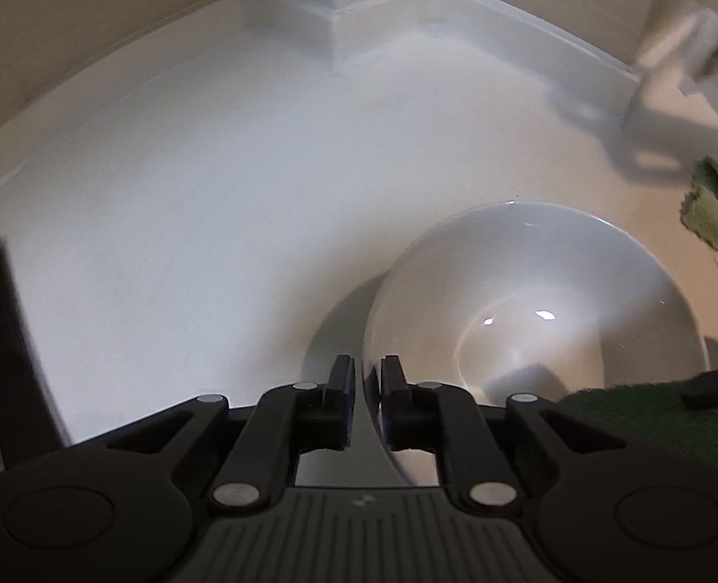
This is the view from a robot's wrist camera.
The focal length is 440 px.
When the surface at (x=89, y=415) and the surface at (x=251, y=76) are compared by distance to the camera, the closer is the surface at (x=89, y=415).
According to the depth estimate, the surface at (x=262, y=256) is 26.8 centimetres from the camera.
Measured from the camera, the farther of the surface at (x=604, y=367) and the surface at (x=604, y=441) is the surface at (x=604, y=367).
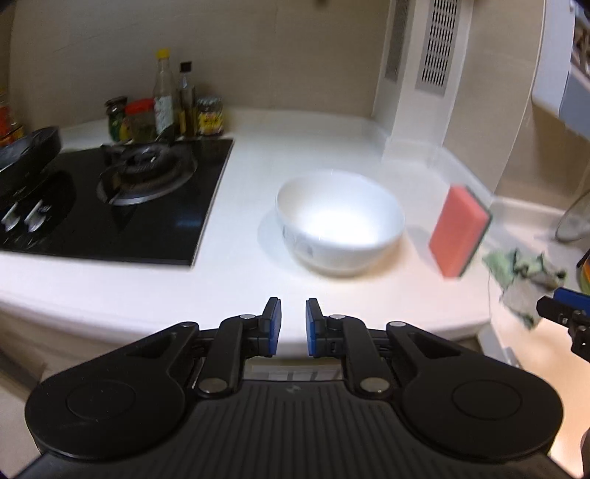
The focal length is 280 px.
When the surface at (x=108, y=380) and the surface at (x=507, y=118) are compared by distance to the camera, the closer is the surface at (x=108, y=380).
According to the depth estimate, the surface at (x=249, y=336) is 9.6 centimetres from the camera.
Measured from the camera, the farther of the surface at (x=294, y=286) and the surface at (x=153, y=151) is the surface at (x=153, y=151).
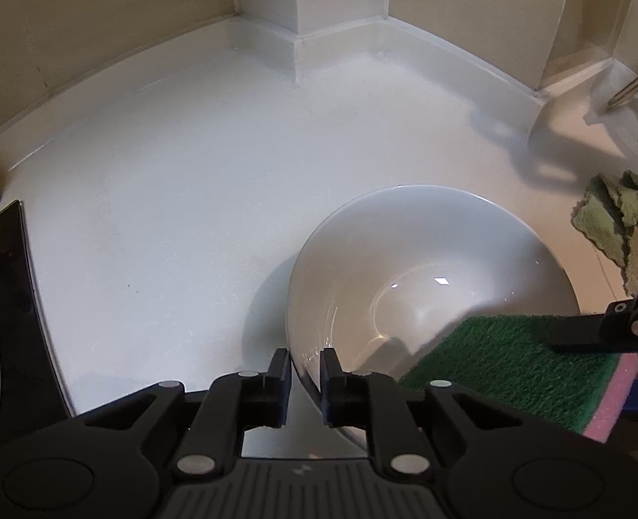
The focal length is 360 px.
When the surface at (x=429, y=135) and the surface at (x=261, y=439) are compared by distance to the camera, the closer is the surface at (x=261, y=439).
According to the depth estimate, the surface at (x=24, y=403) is 18.4 centimetres from the camera.
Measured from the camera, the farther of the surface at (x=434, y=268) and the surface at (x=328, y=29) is the surface at (x=328, y=29).
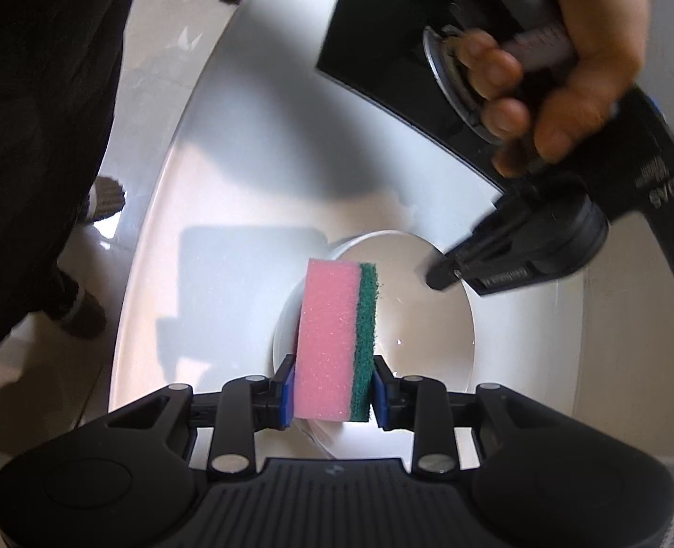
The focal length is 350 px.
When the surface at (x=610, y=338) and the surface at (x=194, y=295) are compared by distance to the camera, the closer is the surface at (x=194, y=295).
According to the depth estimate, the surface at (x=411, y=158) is 32.6 centimetres from the camera.
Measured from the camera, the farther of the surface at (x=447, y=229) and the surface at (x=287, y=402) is the surface at (x=447, y=229).
